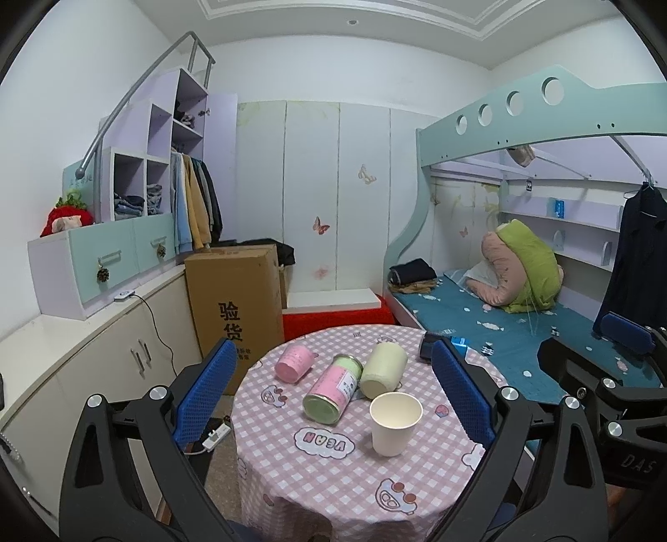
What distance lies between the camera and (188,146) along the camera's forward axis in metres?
1.518

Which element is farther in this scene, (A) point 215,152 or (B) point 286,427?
(A) point 215,152

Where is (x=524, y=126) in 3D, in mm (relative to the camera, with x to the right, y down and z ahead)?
(806, -599, 731)

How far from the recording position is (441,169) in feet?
6.038

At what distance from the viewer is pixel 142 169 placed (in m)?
0.877

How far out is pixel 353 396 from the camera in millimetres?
456

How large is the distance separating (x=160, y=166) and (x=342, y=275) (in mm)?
1507

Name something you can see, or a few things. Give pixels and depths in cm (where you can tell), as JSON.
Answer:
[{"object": "pink checked cloth", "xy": [333, 480], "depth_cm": 27.0}, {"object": "white paper cup", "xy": [394, 423]}]

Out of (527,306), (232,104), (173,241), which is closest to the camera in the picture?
(173,241)

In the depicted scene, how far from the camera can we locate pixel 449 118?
1.299 m

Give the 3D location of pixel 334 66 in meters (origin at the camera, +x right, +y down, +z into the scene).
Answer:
(0.006, -1.626, 1.597)

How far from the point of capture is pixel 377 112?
5.680 ft

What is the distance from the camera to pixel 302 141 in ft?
5.663

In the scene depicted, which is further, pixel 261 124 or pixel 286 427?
pixel 261 124

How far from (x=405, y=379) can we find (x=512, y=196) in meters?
2.210

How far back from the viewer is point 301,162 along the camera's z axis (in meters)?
1.765

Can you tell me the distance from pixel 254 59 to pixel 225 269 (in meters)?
1.740

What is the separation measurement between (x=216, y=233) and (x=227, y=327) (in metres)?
0.724
